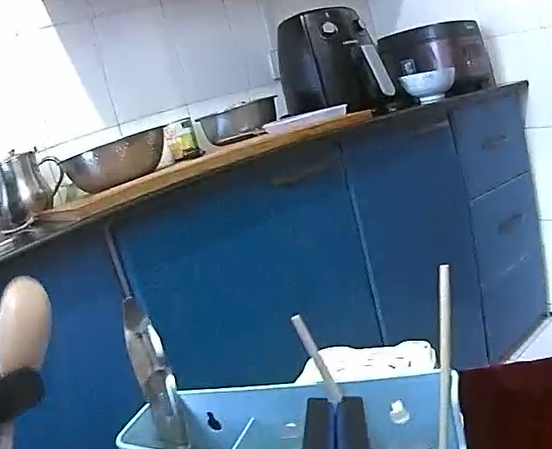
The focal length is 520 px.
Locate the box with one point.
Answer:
[176,443]

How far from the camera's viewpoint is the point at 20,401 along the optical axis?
201mm

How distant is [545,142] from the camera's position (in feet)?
4.66

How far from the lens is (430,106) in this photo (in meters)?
1.13

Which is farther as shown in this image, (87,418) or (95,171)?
(95,171)

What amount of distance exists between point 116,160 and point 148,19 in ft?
2.00

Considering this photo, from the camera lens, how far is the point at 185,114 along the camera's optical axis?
136.9 cm

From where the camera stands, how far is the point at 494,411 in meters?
0.41

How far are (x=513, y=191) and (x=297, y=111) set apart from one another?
2.185 ft

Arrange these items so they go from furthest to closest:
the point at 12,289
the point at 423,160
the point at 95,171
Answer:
the point at 423,160 > the point at 95,171 > the point at 12,289

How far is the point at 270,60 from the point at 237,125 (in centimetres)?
41.9

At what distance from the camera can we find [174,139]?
4.186ft

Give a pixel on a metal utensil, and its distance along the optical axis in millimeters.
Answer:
[150, 371], 317 millimeters

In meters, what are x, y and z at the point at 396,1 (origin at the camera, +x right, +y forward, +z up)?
(0.401, 1.664, 0.789)

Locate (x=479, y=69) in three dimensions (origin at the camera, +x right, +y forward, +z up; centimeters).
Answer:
(57.3, 137.2, 45.9)

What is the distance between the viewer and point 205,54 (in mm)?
1400

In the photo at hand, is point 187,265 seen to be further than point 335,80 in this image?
No

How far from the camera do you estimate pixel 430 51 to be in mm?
1349

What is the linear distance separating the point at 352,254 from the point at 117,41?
0.82m

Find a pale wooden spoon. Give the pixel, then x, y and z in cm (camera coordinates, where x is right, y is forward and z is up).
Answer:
[21,325], at (-12.0, 22.0, -4.4)
